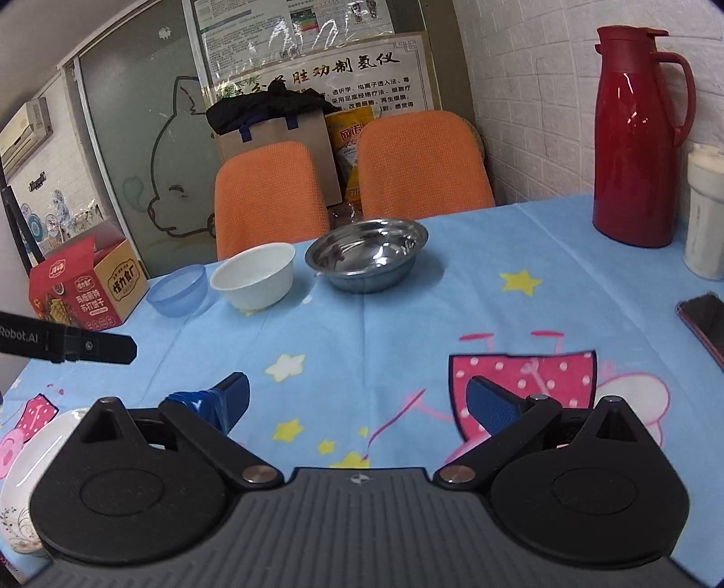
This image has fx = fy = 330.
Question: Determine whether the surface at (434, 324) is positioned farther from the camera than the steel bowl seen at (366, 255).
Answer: nope

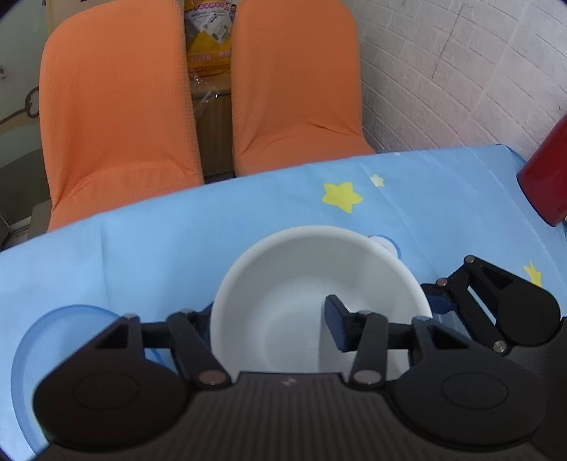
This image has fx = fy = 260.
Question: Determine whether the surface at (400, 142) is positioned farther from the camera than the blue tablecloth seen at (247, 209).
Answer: yep

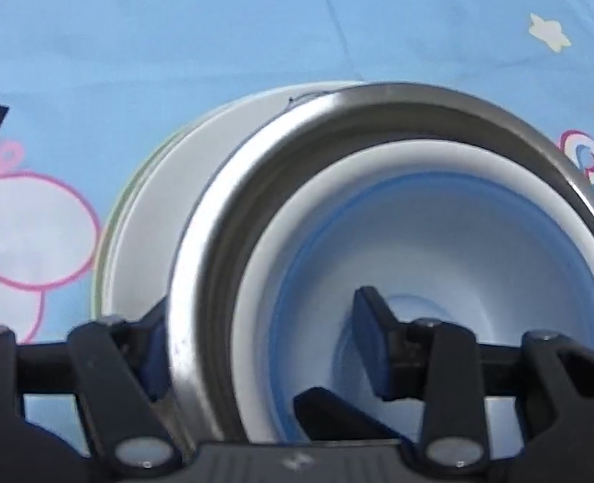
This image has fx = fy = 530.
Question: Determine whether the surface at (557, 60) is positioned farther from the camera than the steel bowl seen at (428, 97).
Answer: yep

